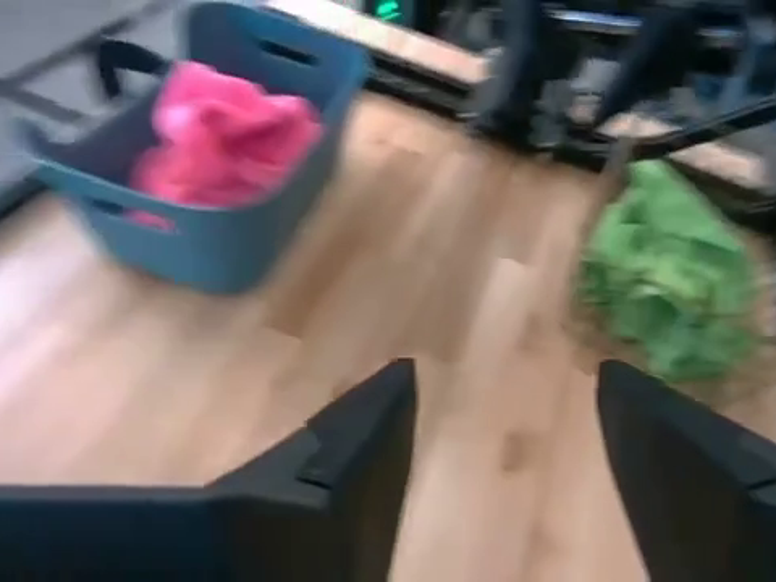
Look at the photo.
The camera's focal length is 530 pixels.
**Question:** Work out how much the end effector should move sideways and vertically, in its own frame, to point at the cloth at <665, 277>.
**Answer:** It's 168 millimetres right and 90 millimetres down.

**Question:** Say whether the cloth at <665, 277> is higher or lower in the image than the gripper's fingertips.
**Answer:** In the image, the cloth at <665, 277> appears higher than the gripper's fingertips.

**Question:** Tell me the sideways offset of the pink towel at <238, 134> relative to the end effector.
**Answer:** Looks like 204 millimetres left.

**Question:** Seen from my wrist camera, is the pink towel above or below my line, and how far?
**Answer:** Jog 32 millimetres up.

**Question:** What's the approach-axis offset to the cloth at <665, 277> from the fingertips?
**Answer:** About 352 millimetres.

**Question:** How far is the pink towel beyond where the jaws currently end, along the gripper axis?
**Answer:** That'd be 363 millimetres.

